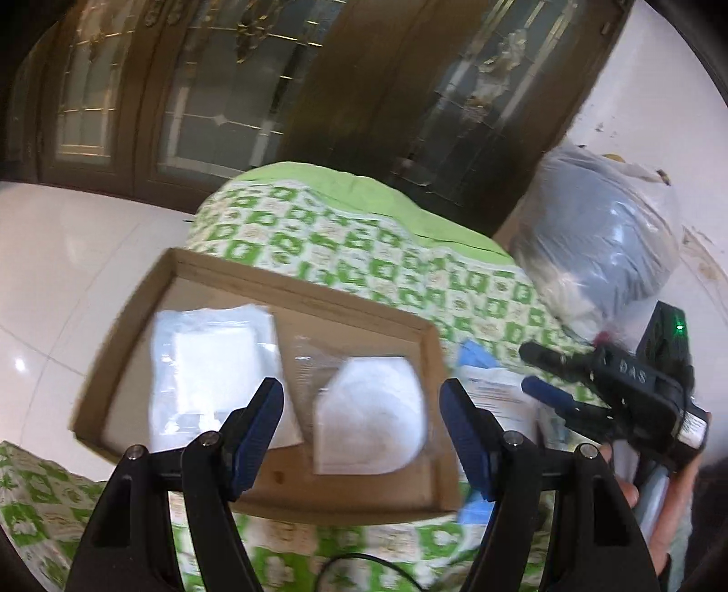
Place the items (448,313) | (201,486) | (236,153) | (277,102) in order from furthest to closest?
1. (236,153)
2. (277,102)
3. (448,313)
4. (201,486)

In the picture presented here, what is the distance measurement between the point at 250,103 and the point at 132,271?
0.686 metres

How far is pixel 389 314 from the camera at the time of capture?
0.294 m

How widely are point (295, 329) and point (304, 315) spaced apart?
0.021m

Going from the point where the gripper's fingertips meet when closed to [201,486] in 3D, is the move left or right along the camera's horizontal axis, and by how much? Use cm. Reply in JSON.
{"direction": "left", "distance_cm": 3.9}

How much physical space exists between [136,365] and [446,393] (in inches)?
9.05

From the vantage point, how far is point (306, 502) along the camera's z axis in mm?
168

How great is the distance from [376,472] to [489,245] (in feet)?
1.526

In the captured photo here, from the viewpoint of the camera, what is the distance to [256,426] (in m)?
0.082

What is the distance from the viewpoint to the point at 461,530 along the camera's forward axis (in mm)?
182

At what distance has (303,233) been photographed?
1.185 ft

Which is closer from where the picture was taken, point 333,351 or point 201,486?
point 201,486

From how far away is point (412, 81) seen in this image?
70.5cm

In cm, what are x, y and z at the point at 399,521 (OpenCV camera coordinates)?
(2.7, 15.5, 15.8)

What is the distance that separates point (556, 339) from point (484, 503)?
38.2 centimetres

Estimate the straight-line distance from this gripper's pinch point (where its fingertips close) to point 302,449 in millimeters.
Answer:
107

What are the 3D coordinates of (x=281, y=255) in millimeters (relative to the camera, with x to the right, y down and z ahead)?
(-93, -61, 315)

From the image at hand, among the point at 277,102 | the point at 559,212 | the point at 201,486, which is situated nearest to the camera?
the point at 201,486

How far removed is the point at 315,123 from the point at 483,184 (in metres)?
0.696

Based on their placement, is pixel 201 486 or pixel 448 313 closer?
pixel 201 486

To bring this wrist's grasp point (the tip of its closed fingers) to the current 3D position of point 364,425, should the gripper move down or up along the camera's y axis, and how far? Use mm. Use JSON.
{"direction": "down", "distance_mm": 65}

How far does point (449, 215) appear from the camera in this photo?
43.48 inches

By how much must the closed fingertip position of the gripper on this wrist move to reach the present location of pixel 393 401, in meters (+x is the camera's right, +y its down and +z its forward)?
(0.030, 0.053, 0.119)

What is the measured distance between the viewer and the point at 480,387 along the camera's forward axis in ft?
0.976

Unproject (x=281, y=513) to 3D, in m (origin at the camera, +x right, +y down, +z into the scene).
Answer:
(-0.053, 0.138, 0.145)

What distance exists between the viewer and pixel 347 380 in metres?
0.244

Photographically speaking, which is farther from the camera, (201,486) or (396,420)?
(396,420)
